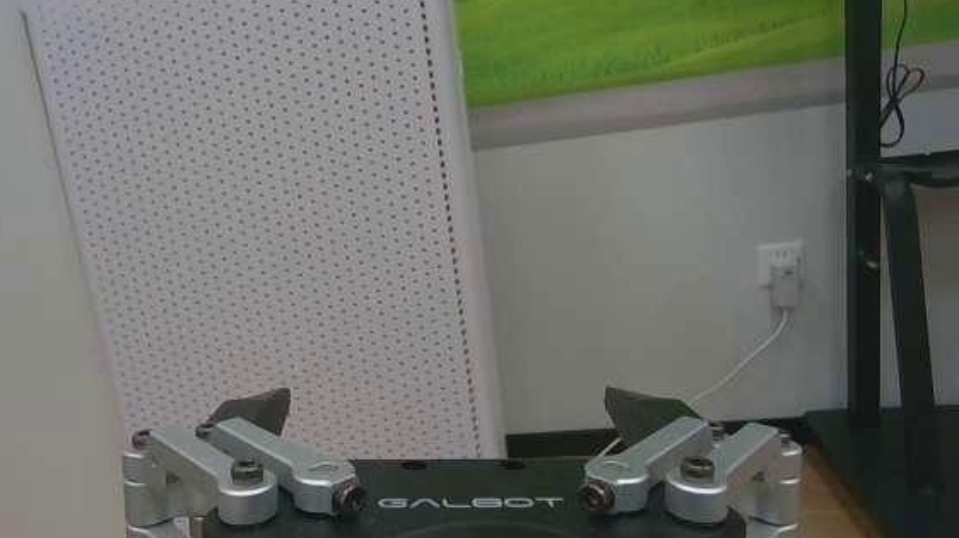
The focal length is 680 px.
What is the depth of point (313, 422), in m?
0.93
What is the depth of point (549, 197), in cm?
134.1
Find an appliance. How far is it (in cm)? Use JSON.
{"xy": [257, 168], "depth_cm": 85.7}
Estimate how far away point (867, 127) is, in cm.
111.4
